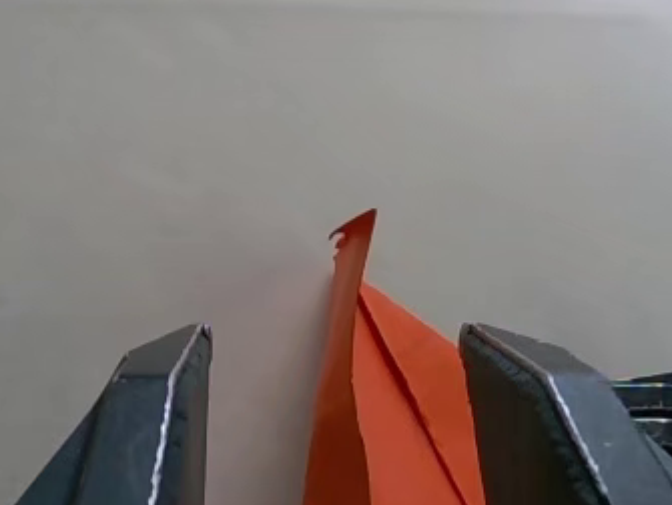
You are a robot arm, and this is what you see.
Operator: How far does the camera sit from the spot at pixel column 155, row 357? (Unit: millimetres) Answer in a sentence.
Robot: In this image, the depth of the spot at pixel column 155, row 357 is roughly 84mm.
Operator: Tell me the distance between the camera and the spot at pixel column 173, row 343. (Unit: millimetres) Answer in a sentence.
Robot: The spot at pixel column 173, row 343 lies at roughly 90mm from the camera.
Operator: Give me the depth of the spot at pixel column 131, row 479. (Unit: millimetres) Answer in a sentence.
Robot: The depth of the spot at pixel column 131, row 479 is 65mm.
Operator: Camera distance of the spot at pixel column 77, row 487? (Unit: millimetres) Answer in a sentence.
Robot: Along the camera's viewing axis, the spot at pixel column 77, row 487 is 65mm out.
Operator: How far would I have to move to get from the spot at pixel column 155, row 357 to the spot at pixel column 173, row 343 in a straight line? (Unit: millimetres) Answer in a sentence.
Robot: A string stretched from the spot at pixel column 155, row 357 to the spot at pixel column 173, row 343 would measure 6mm.
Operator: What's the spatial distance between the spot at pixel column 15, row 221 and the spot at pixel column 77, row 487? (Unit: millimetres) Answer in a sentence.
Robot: The estimated distance from the spot at pixel column 77, row 487 to the spot at pixel column 15, row 221 is 122mm.
